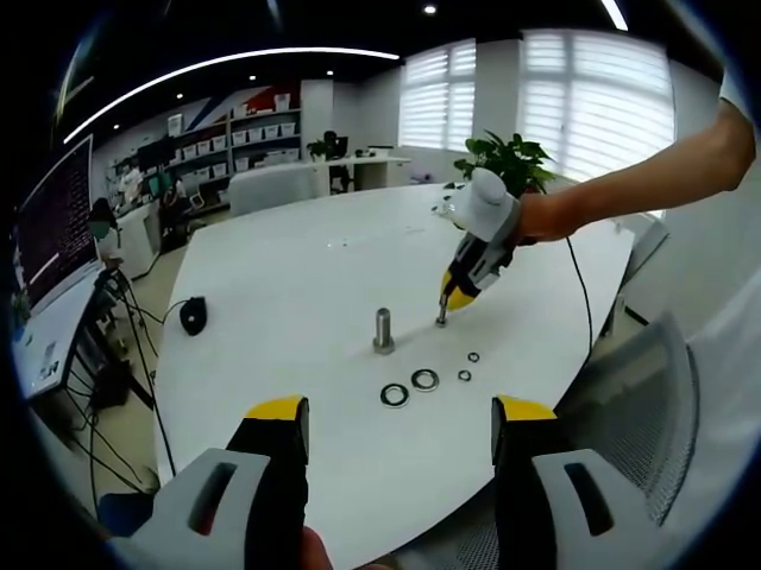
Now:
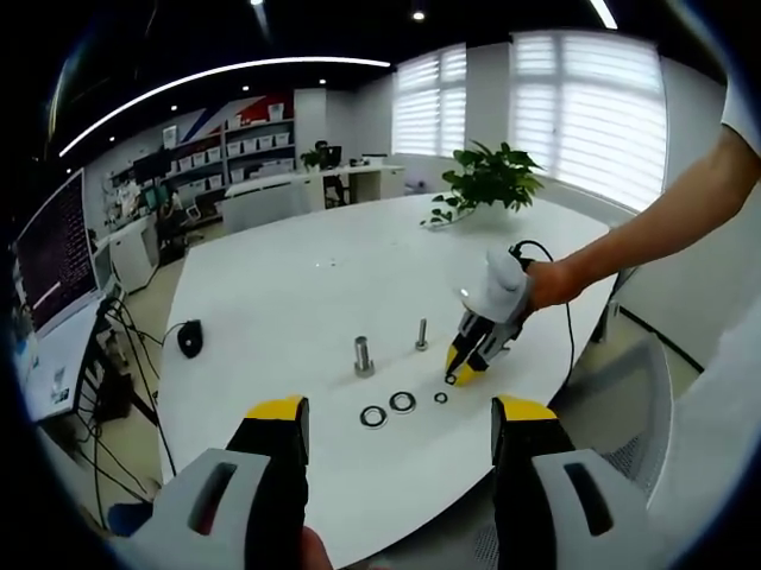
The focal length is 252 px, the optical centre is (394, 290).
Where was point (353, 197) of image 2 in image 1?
[359, 188]
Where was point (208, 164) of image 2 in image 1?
[213, 153]
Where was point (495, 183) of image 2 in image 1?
[507, 172]
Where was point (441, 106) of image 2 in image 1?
[449, 99]
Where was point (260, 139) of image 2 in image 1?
[266, 129]
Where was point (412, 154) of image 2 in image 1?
[418, 147]
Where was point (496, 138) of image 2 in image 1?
[507, 130]
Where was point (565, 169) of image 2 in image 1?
[573, 166]
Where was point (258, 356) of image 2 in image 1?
[267, 333]
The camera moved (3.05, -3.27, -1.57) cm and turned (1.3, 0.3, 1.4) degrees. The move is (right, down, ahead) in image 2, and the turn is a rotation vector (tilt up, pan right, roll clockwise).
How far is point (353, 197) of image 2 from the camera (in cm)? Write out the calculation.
In image 1: (359, 188)
Lens distortion: small
Corrected for the turn = (359, 188) rotated by (-1.3, -0.3, -1.4) degrees = (356, 195)
Shift in x = 356 - 353 = 3 px, too small to triangulate
Depth by eye: about 345.4 cm
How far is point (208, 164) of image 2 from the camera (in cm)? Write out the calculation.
In image 1: (213, 153)
Lens distortion: too large to triangulate
Depth by eye: about 308.5 cm
